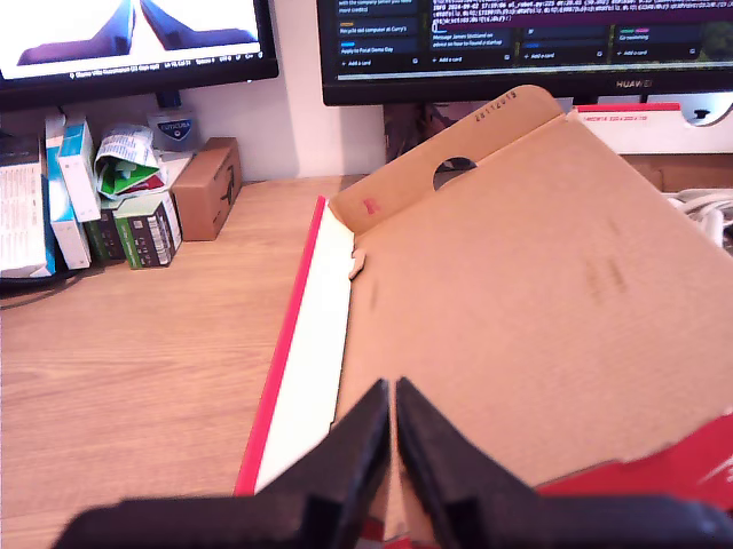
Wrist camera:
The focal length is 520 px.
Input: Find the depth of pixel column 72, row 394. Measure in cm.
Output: Somewhere near 31.4cm.
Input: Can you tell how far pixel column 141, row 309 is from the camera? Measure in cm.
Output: Somewhere near 38.9cm.
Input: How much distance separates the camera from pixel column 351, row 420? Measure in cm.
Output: Estimated at 10.6cm.
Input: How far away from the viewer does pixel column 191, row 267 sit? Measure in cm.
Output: The depth is 44.0cm.
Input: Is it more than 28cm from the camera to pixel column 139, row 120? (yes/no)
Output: yes
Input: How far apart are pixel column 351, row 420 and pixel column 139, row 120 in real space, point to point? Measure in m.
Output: I'd say 0.543m.
